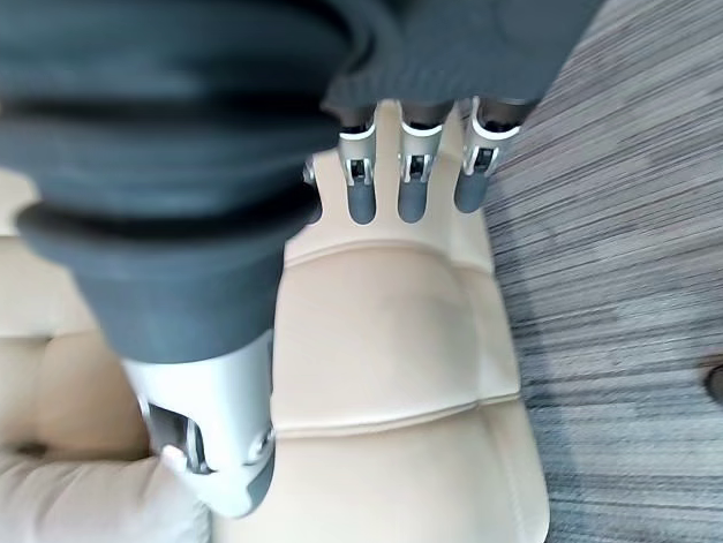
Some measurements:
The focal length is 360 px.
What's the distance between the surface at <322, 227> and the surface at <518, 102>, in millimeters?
356 mm.
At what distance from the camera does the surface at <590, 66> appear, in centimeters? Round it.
66 cm.
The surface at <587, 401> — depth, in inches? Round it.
24 in.
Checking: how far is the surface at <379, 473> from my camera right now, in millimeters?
361 mm.
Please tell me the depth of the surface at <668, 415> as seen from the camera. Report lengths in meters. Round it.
0.54 m.
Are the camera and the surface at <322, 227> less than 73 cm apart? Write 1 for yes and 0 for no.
1
